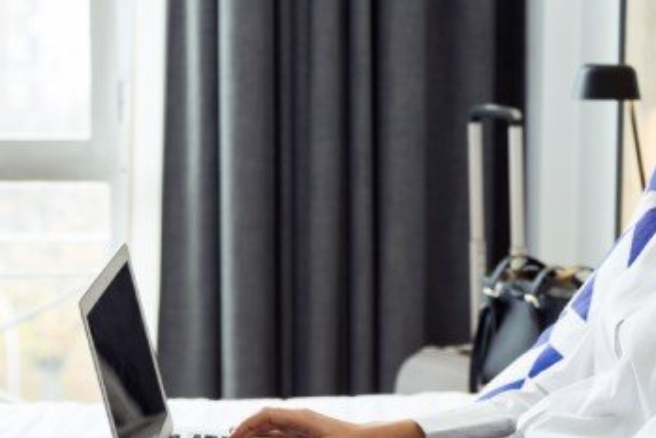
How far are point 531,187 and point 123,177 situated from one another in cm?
101

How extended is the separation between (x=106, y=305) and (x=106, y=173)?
6.29 feet

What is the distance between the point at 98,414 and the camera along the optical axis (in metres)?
2.18

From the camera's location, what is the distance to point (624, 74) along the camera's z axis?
8.24 feet

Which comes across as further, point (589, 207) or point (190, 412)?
point (589, 207)

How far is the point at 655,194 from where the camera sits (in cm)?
177

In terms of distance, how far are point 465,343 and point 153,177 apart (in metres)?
0.88

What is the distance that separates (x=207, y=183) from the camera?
3.28 meters

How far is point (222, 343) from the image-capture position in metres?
3.33

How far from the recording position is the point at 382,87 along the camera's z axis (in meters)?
3.31

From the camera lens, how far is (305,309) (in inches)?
132

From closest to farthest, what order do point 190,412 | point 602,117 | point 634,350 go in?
point 634,350, point 190,412, point 602,117

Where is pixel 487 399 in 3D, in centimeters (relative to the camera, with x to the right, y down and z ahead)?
(21, 23, 178)

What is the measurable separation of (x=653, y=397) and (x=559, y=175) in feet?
6.62

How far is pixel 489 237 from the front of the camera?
348 centimetres

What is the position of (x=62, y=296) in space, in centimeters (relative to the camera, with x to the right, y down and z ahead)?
(-68, 20, 360)

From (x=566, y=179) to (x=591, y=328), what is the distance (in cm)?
174

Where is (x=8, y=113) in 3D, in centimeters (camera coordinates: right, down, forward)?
(-77, -25, 341)

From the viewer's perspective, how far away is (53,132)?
135 inches

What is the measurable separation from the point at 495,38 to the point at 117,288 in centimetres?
196

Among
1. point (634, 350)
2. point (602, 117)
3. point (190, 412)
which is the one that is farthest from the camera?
point (602, 117)

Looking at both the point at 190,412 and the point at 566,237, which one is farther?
the point at 566,237
